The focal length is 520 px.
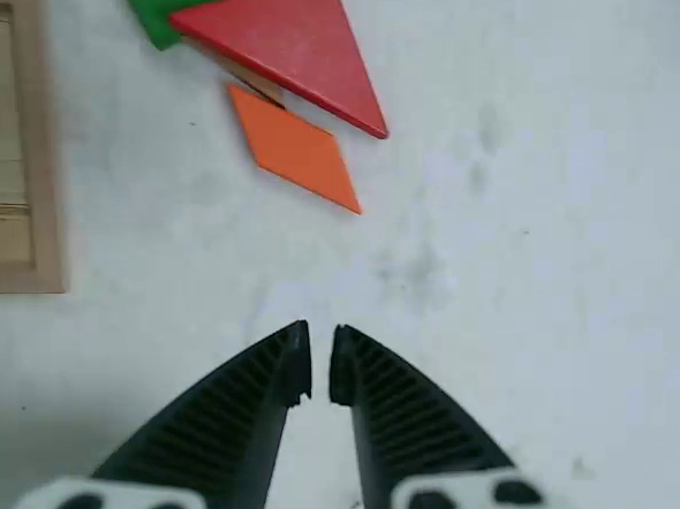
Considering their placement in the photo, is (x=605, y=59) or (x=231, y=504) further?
(x=605, y=59)

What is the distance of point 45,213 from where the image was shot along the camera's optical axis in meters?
0.213

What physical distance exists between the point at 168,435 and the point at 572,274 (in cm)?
20.5

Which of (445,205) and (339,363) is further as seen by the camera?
(445,205)

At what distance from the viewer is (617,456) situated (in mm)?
256

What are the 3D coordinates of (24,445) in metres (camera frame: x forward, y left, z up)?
(0.230, 0.140, -0.084)

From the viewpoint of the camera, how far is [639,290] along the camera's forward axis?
245 mm

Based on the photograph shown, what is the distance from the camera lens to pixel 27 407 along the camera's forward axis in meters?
0.228

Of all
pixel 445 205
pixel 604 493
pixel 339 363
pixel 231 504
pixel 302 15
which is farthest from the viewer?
pixel 604 493

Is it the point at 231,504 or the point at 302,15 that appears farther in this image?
the point at 302,15

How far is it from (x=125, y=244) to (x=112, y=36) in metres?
0.083

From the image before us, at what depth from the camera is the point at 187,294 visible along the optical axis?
22.6cm

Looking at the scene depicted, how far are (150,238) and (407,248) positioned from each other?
111mm

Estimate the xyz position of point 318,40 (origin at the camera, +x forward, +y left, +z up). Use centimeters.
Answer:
(20.5, 0.8, 8.4)

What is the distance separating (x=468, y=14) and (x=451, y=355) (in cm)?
14.9

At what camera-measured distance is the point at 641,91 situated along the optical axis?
23.1 cm

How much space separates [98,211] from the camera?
0.218 m

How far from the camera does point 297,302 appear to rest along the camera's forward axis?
231mm

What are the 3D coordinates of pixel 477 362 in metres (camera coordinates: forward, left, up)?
(0.242, -0.064, -0.050)

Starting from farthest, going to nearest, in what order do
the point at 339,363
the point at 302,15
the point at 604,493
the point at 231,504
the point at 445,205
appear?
the point at 604,493 > the point at 445,205 > the point at 302,15 > the point at 339,363 > the point at 231,504

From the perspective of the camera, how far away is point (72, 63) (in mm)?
208

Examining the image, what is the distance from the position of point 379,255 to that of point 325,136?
0.057 metres

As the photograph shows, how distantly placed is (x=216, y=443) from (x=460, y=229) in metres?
0.168
